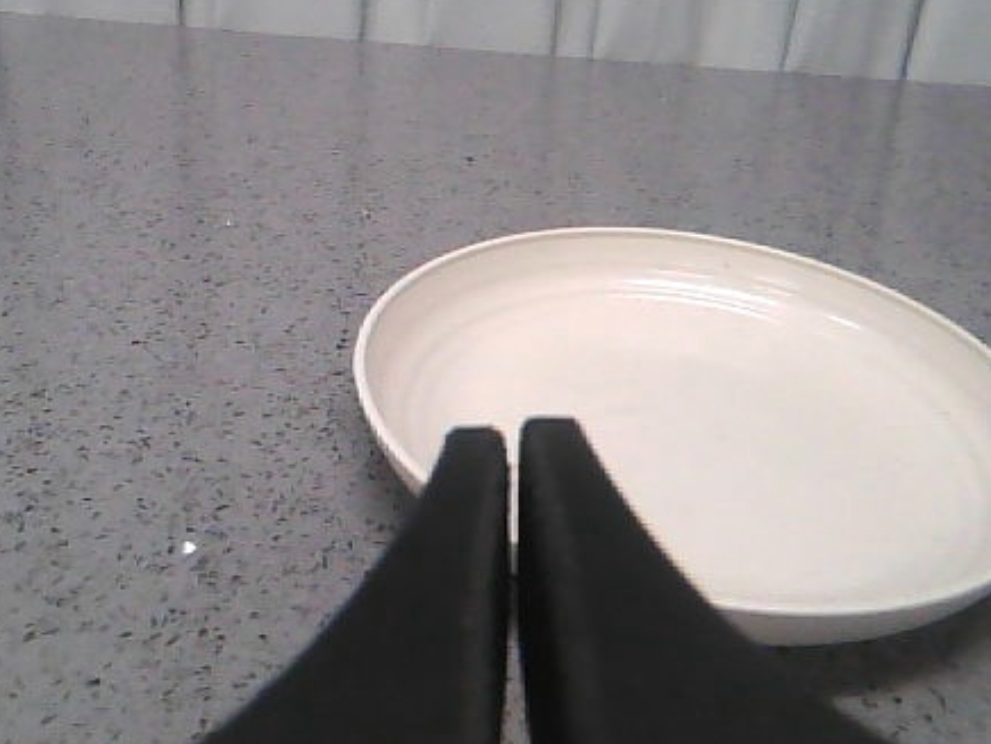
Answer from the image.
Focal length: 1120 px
the white plate at (837, 460) depth value: 12.8 inches.
sideways move to the white plate at (837, 460): Right by 3.9 inches.
